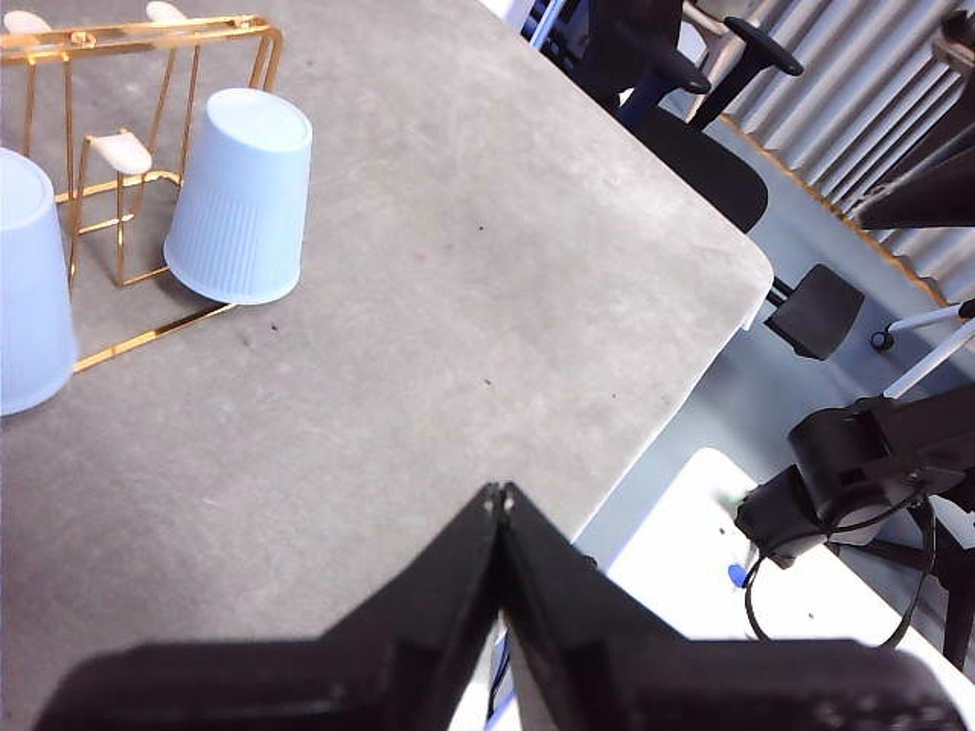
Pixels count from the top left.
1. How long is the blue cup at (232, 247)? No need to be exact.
13 cm
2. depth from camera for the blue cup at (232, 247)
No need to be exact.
42 cm
